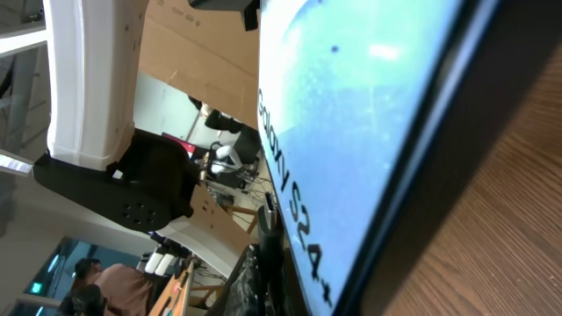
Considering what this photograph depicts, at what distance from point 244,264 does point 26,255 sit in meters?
4.79

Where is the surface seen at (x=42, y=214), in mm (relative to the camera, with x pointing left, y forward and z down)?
(3076, 3676, 753)

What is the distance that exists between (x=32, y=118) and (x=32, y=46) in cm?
101.8

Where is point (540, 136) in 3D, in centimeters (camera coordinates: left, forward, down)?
(-30.1, 32.4, -2.3)

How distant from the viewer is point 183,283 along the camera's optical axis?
1634 mm

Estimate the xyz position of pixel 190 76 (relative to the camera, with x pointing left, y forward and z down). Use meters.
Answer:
(0.257, 0.828, -0.233)

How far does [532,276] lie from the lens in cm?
28.0

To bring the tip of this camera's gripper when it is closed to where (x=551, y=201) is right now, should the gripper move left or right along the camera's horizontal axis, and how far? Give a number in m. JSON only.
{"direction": "right", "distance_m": 0.282}

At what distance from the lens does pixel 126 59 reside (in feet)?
0.73

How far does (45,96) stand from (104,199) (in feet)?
15.17

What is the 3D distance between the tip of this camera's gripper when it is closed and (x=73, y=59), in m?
0.21

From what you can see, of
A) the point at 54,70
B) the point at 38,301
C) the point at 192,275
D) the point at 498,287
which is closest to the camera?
the point at 54,70

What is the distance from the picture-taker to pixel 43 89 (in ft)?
12.06

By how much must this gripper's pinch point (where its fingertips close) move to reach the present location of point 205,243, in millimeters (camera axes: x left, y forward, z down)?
(87, 249, 70)

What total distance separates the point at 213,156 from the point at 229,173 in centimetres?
28.5

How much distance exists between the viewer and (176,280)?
6.024 ft

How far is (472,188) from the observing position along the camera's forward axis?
14.51 inches

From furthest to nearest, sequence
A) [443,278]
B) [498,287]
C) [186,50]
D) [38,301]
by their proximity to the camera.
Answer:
[38,301] > [186,50] > [443,278] > [498,287]

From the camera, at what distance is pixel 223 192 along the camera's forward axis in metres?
3.52

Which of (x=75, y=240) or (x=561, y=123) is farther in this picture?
(x=75, y=240)

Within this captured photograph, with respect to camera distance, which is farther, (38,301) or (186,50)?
(38,301)

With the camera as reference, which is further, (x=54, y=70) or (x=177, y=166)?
(x=177, y=166)

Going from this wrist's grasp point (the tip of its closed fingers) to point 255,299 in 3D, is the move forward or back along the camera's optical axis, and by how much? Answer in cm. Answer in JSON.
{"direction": "back", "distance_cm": 2.7}

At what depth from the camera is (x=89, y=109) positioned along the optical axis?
0.759 feet

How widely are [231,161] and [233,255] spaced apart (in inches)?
128.24

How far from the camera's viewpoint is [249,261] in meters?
0.08

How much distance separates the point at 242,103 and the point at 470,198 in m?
0.67
